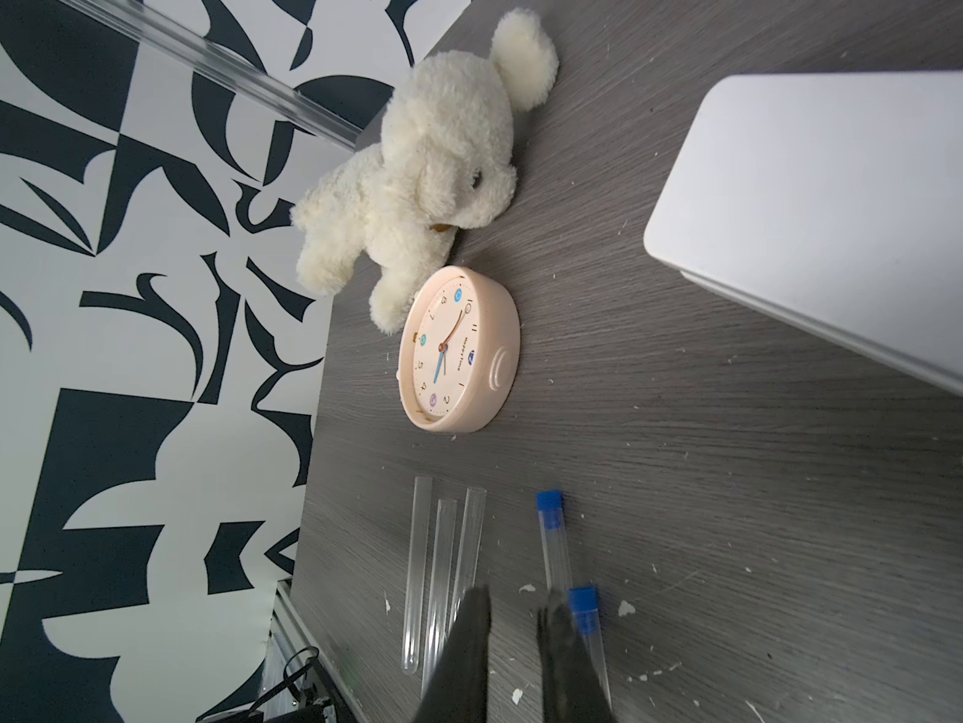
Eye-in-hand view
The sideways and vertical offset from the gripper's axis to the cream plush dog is 0.07 m to the left and 0.07 m up.
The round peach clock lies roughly 0.23 m from the fingertips.
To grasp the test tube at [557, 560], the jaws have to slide right.
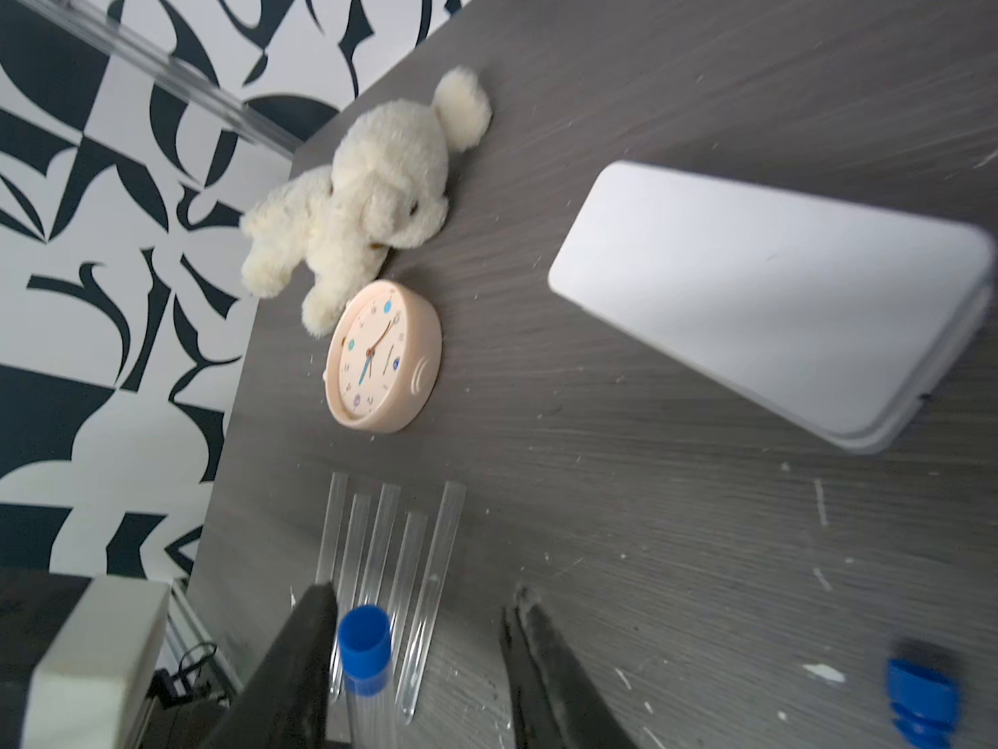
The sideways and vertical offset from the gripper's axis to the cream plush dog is 0.05 m to the left and 0.03 m up.
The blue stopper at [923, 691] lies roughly 0.17 m from the fingertips.
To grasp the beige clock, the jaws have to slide left.
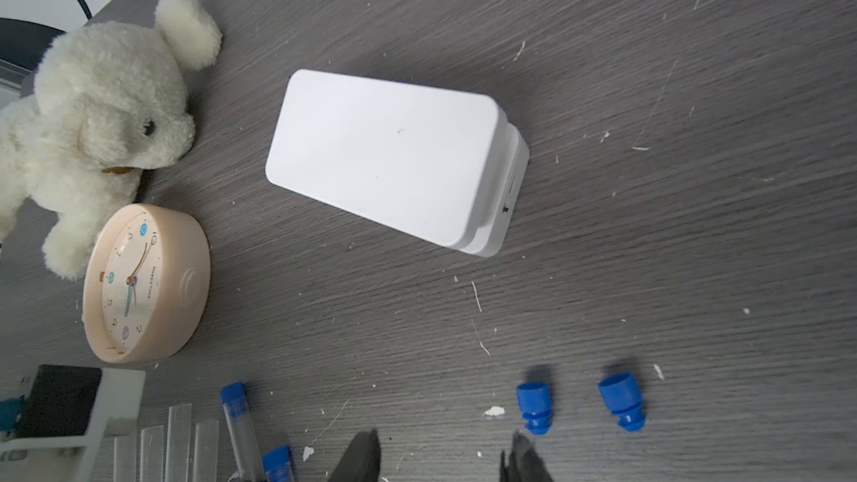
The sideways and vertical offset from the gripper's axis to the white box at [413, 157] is 0.02 m to the left and 0.03 m up.
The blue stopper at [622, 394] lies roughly 0.11 m from the fingertips.
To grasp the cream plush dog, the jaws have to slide left.
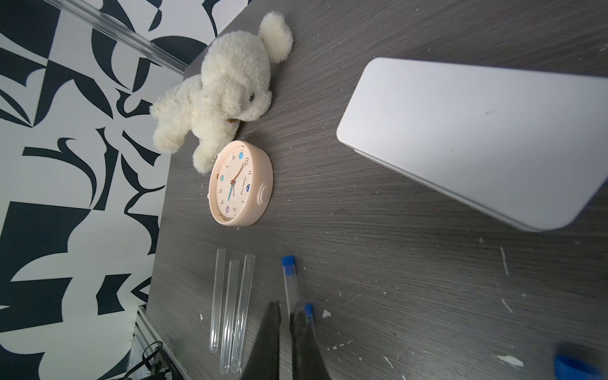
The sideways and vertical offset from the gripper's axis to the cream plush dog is 0.09 m to the left and 0.07 m up.
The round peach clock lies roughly 0.24 m from the fingertips.
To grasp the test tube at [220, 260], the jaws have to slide left.
